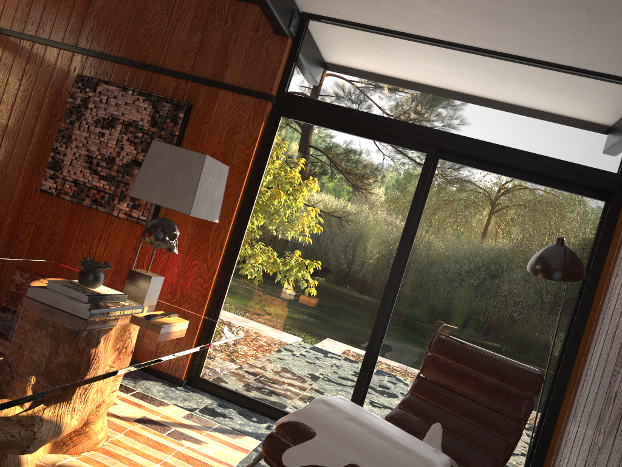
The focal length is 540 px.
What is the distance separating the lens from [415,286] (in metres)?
3.32

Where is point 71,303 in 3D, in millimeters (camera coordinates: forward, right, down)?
(1937, -862, 252)

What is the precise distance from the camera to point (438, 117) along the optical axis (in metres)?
3.33

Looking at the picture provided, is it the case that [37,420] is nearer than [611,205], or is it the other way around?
[37,420]

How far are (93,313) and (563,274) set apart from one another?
6.58ft

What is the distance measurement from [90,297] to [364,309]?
1.78m

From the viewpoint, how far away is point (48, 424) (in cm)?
193

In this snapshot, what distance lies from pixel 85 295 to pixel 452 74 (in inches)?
98.1

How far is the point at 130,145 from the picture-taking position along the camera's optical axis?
143 inches

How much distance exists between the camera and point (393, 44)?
3.44 m

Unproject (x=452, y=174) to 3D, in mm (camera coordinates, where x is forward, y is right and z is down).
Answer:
(3330, 877, -366)

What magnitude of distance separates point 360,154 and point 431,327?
3.82ft

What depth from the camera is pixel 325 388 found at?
3351 mm

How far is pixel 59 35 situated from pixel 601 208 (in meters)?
3.82

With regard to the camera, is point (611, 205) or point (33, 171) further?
point (33, 171)

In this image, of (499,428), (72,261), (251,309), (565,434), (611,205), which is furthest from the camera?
(72,261)

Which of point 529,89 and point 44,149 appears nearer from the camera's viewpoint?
point 529,89

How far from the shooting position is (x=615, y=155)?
122 inches

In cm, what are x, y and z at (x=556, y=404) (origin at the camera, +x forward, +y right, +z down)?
(304, 138, 96)

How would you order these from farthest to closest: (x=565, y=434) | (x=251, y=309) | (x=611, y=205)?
(x=251, y=309) > (x=611, y=205) > (x=565, y=434)

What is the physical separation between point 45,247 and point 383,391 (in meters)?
2.51

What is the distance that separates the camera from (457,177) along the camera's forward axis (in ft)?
10.9

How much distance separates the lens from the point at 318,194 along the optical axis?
3.46 metres
